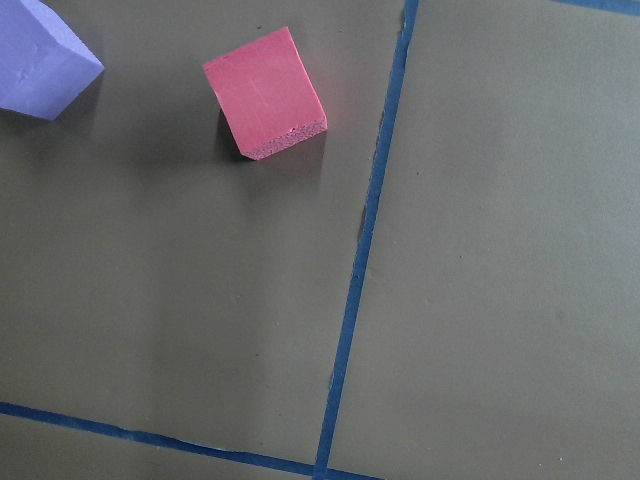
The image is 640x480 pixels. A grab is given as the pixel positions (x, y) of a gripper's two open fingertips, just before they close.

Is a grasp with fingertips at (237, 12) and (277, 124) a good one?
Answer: No

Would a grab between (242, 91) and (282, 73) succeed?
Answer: No

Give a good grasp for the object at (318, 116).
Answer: [[219, 126], [324, 76]]

